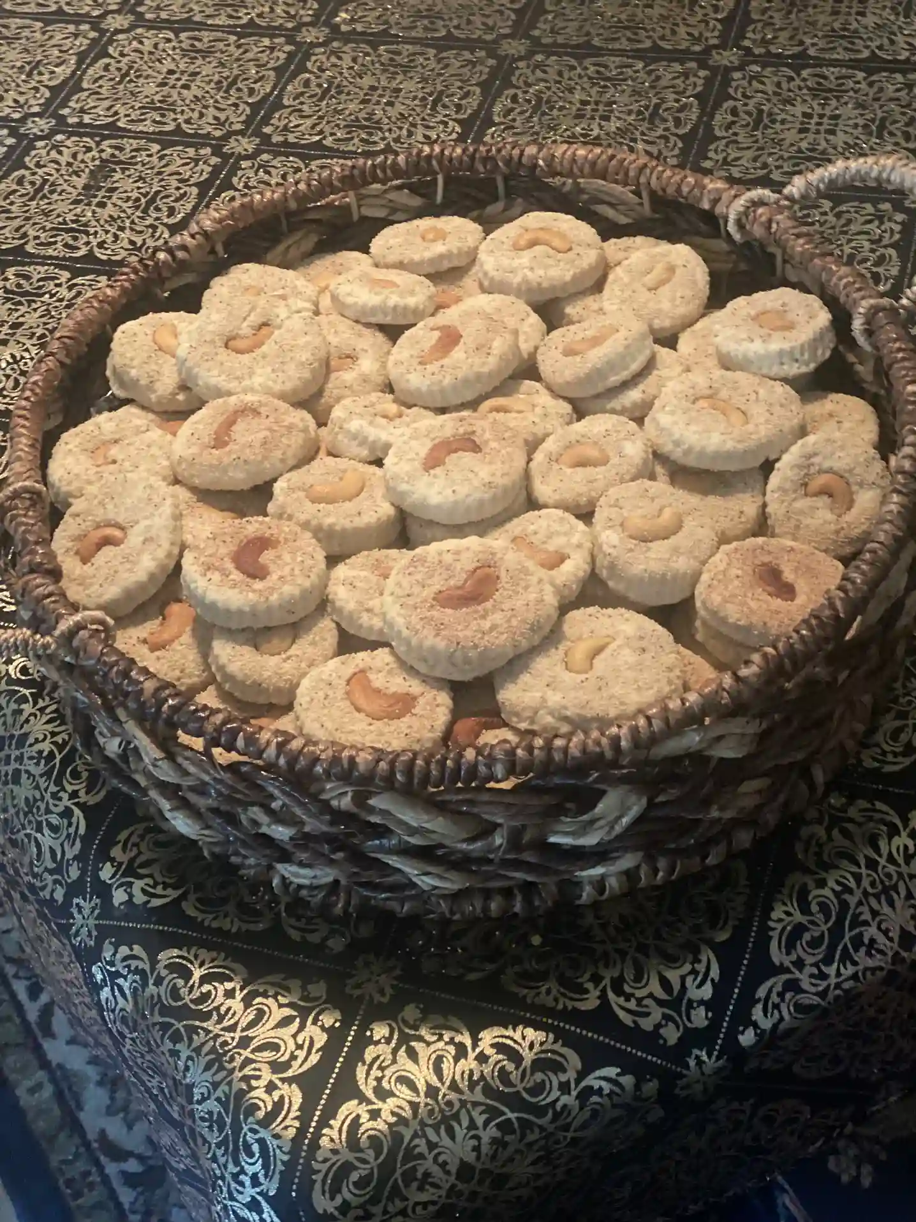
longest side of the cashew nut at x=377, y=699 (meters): 0.022
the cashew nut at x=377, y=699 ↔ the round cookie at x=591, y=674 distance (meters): 0.068
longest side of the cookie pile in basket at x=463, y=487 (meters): 0.289
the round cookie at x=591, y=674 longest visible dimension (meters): 0.059
